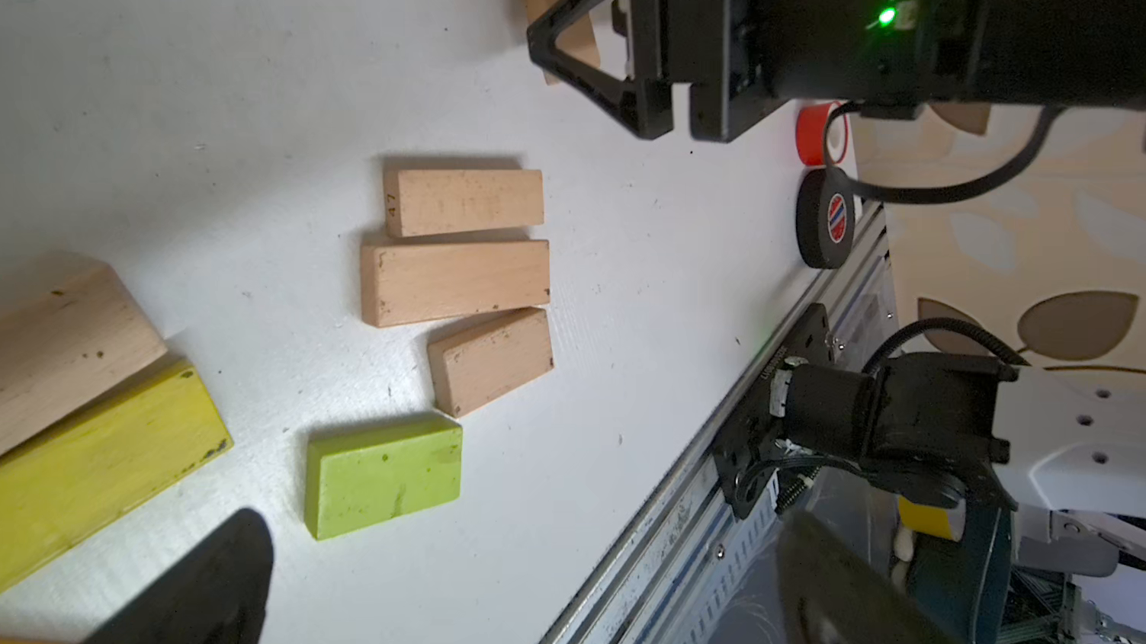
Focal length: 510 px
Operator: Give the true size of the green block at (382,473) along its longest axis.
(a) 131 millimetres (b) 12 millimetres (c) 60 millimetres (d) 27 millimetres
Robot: c
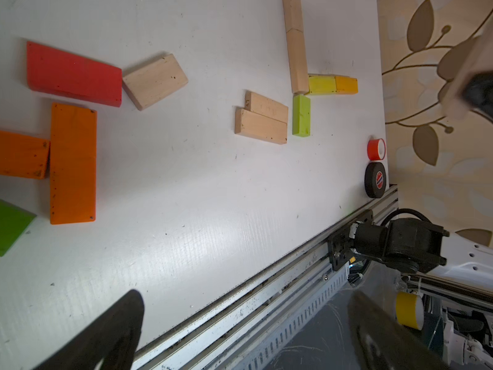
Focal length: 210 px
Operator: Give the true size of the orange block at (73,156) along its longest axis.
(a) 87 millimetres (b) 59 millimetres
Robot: a
